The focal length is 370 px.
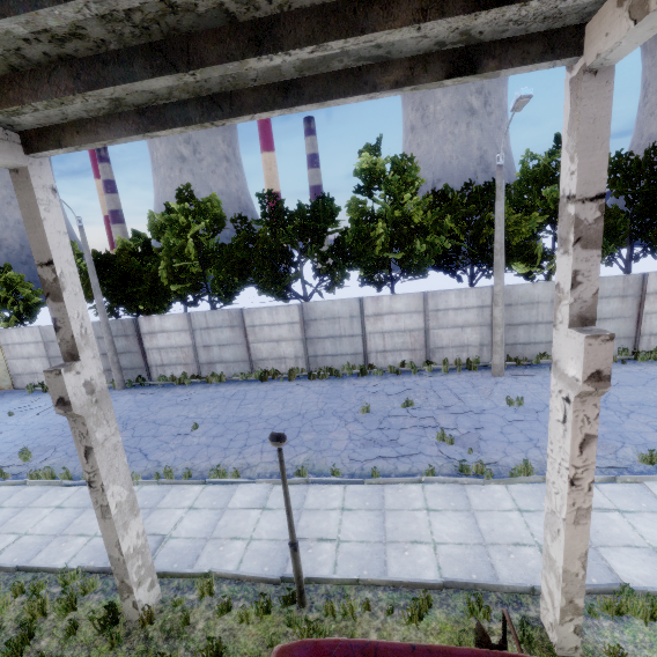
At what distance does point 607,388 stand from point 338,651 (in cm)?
398

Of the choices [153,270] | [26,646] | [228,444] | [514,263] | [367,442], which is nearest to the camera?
[26,646]

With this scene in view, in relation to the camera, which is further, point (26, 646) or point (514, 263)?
point (514, 263)

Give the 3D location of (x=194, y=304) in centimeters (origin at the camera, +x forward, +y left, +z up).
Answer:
(2328, 849, 143)

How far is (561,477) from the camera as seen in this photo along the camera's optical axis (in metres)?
4.91

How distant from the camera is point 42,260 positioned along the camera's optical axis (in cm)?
519

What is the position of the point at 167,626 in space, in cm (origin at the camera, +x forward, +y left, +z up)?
(622, 286, -527)

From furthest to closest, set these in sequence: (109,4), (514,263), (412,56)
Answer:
(514,263) → (412,56) → (109,4)

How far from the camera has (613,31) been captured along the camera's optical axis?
3507 millimetres

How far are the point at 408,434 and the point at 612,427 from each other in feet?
19.8

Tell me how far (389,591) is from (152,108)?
8.38 metres

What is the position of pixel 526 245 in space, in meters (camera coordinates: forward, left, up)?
(19.62, -10.21, 4.20)

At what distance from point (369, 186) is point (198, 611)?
62.0ft

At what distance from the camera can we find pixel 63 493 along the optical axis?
10.5m

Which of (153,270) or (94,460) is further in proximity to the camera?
(153,270)

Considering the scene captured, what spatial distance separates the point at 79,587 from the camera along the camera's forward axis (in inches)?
271

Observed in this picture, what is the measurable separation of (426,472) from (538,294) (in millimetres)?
11350

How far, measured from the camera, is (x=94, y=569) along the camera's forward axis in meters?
7.49

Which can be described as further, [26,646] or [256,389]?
[256,389]

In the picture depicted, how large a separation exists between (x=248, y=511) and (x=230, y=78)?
885cm

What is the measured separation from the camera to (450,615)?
19.7ft

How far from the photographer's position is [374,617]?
6.09 meters

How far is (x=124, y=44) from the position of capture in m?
3.46
